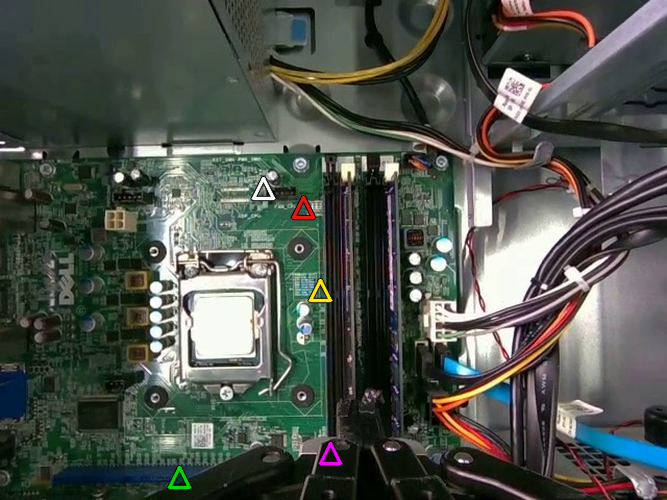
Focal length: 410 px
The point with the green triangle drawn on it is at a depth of 203 mm.
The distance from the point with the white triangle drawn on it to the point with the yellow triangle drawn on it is 61 mm.
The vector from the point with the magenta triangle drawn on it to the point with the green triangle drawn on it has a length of 135 mm.
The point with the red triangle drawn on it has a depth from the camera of 215 mm.
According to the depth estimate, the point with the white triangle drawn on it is 215 mm from the camera.
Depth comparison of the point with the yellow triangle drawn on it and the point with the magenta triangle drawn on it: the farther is the point with the yellow triangle drawn on it.
